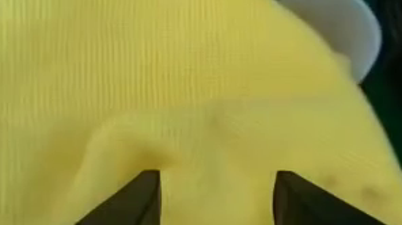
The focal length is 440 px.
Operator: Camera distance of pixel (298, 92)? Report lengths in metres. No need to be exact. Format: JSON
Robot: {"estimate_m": 0.14}
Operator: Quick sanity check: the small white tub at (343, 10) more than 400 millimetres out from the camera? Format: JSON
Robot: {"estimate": false}
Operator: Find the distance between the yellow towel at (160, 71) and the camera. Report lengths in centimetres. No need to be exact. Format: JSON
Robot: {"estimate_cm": 14}
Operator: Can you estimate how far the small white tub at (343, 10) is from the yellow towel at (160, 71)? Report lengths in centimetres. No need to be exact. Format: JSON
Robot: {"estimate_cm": 9}
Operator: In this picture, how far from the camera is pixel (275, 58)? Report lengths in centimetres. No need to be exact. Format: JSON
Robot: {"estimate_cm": 14}
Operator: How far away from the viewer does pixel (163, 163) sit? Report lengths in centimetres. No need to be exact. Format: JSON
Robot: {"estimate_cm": 12}
